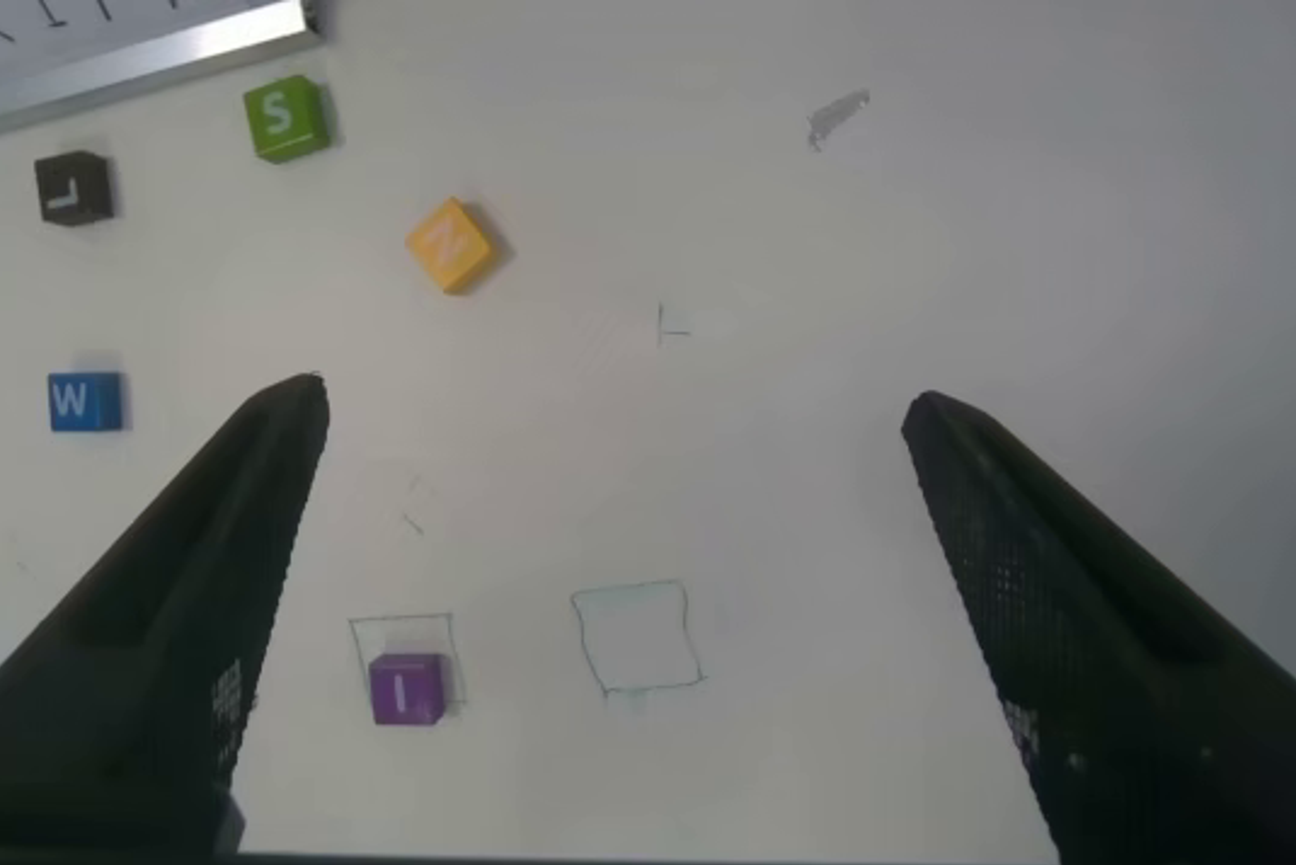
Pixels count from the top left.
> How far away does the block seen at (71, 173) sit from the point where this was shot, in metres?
0.37 m
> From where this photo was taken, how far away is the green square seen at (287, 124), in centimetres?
35 cm
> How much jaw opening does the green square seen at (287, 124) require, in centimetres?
3 cm
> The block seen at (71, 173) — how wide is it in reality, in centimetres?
3 cm
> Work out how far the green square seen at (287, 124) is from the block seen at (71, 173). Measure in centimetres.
12 cm
